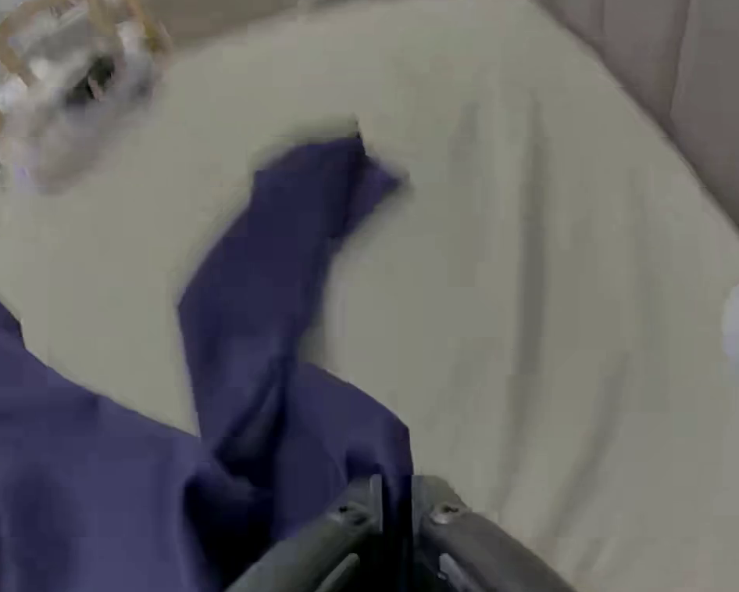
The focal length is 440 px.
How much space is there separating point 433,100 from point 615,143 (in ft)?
0.738

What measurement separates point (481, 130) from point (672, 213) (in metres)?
0.221

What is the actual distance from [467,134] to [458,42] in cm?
27.6

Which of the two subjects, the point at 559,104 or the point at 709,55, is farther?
the point at 559,104

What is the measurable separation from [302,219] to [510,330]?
20.0 cm

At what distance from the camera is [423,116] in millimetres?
494

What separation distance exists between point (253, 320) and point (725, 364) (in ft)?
1.185

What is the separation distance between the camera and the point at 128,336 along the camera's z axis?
0.377m

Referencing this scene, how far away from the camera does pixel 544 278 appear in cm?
33.0

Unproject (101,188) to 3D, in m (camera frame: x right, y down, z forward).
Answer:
(-0.387, -0.151, 0.555)

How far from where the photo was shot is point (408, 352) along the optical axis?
31.7 cm

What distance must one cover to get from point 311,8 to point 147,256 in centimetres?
158.0

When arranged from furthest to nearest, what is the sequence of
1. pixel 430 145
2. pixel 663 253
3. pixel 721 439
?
pixel 430 145 → pixel 663 253 → pixel 721 439

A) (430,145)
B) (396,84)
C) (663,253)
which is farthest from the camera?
(396,84)

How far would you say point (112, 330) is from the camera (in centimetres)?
38.6

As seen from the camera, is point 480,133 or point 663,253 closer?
point 663,253

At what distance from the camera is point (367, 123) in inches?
19.76

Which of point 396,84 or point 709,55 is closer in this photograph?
point 709,55

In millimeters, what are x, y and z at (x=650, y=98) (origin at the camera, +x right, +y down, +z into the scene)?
(269, -191, 344)

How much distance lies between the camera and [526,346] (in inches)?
11.83

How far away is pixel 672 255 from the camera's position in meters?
0.317

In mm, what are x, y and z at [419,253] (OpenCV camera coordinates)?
(42, -35, 367)

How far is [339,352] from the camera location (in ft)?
1.073
